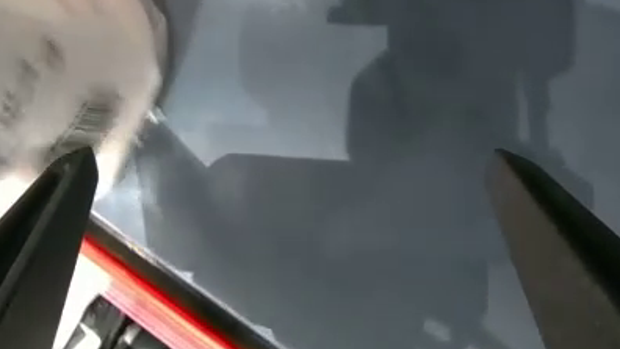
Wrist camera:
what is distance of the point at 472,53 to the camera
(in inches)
~5.6 in
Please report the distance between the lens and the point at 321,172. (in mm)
~144 mm
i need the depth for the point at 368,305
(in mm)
~145 mm
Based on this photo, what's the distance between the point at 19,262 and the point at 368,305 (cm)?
~9.3 cm
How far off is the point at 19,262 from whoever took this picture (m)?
~0.081 m
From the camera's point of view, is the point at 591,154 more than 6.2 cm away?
yes
